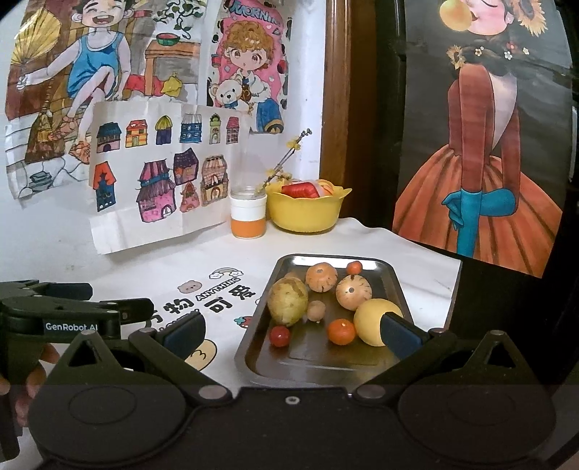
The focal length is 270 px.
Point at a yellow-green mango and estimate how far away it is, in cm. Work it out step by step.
Pixel: (288, 300)
Opposite edges: (267, 302), (308, 302)
Size in pixels = 308 − 267 = 41 px
True size ≈ 5.1 cm
Distance from the camera = focal length × true size ÷ size in pixels = 270 × 5.1 ÷ 41 = 33.6 cm
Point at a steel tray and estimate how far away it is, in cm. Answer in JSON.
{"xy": [253, 362], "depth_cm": 27.7}
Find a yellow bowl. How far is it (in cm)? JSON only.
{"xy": [308, 213], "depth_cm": 59.8}
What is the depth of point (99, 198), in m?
0.37
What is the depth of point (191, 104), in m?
0.45
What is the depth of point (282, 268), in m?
0.47
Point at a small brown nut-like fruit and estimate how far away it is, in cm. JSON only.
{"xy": [316, 310], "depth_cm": 34.3}
